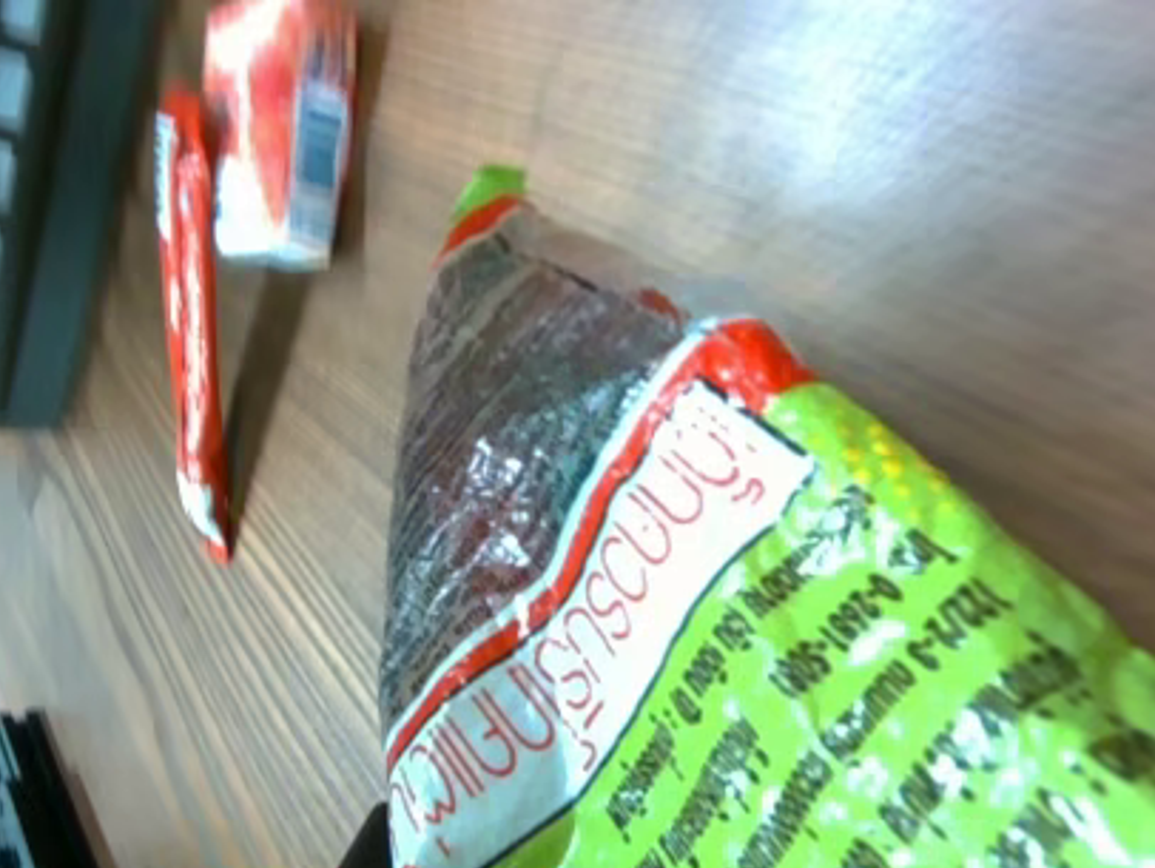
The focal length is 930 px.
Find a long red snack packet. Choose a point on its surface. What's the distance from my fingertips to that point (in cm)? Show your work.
Where the fingertips would meet: at (461, 848), depth ≈ 9.5 cm
Long red snack packet: at (183, 160), depth ≈ 27.7 cm
Ahead = object depth - fingertip depth = 27.7 - 9.5 = 18.2 cm
Right of the fingertips ≈ -8.4 cm
Down from the fingertips ≈ -14.0 cm
Distance = √(ahead² + right² + down²) = √(18.2² + (-8.4)² + (-14.0)²) = 24.4 cm
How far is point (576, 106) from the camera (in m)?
0.208
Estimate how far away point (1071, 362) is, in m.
0.133
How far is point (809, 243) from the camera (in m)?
0.164
